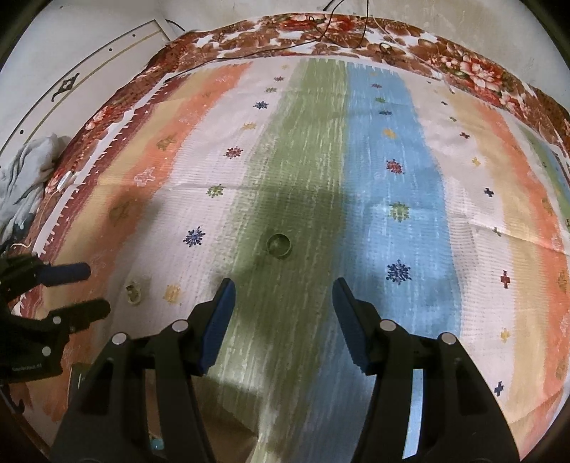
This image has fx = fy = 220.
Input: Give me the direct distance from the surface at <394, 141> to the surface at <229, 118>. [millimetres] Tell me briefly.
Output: The straight-line distance between the surface at <394, 141> and the surface at <229, 118> is 240 millimetres.
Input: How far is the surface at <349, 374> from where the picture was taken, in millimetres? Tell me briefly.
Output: The surface at <349, 374> appears at a camera distance of 131 millimetres.
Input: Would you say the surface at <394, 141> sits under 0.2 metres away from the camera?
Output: No.
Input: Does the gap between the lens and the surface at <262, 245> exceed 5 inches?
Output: Yes.
